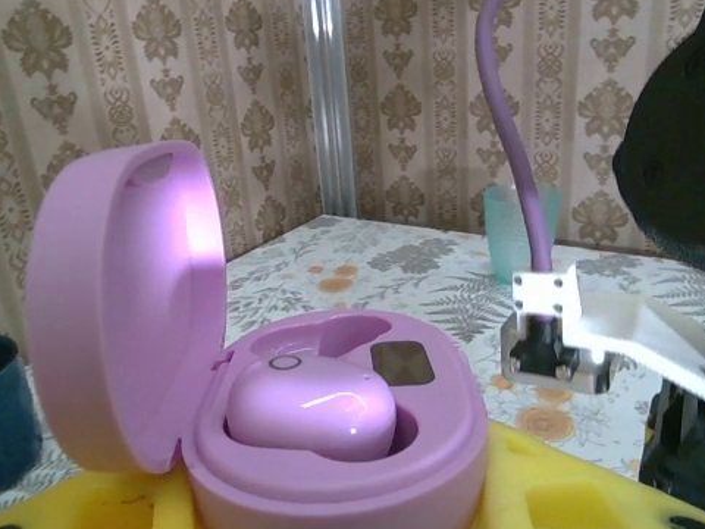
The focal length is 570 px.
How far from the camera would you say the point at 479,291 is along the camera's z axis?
0.620 metres

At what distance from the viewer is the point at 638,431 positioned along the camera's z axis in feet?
1.322

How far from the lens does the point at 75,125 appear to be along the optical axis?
0.567 metres

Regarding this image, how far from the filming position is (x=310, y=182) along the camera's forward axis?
90.6 cm

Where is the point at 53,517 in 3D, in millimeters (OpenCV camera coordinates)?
(-33, 28, 62)

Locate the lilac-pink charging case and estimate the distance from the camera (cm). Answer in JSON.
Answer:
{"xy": [342, 481], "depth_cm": 5.9}

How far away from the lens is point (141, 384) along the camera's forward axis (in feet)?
0.252

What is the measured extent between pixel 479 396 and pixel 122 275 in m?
0.051

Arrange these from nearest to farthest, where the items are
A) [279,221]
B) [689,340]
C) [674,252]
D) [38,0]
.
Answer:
[674,252], [689,340], [38,0], [279,221]

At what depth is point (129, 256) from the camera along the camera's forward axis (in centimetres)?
8.1

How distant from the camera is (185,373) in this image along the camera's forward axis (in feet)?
0.296

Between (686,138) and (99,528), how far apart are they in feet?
0.481

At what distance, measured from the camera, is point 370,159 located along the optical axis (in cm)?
89.8

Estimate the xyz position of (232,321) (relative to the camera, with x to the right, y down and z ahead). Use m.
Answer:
(-0.126, 0.059, 0.599)

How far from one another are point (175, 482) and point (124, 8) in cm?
64.1

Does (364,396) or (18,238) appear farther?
(18,238)

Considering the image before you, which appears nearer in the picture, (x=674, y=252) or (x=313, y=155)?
(x=674, y=252)

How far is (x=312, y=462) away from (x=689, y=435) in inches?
6.31
